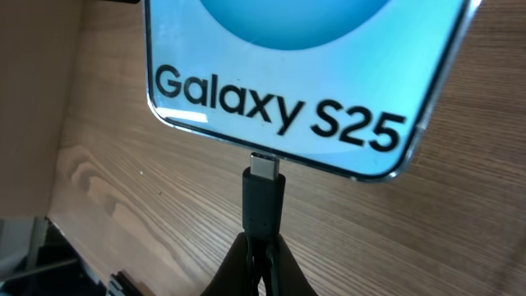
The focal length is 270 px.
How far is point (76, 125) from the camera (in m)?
0.660
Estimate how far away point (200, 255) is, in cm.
38.8
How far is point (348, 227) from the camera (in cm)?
27.1
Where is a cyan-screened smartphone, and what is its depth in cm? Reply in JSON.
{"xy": [302, 79], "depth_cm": 5.7}
